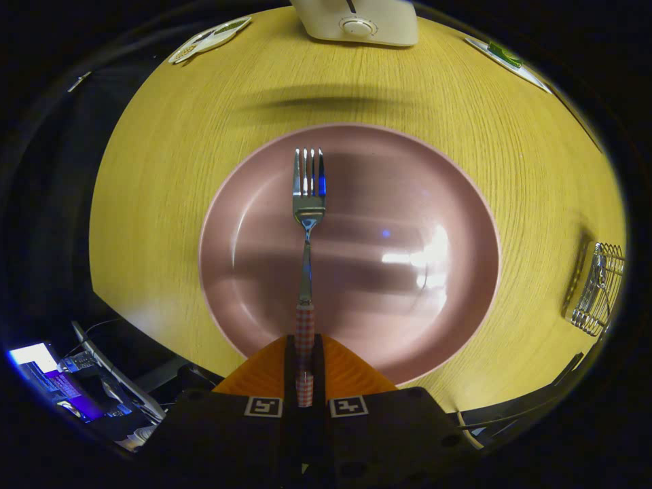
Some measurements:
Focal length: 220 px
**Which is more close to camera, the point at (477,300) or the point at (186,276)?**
the point at (477,300)

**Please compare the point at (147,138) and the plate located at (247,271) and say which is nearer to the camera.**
the plate located at (247,271)

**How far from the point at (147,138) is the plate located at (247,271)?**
25.7 cm

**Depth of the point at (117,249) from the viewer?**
20.9 cm

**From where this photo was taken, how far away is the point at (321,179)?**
14.7 cm

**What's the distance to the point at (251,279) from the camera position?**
16.4 cm

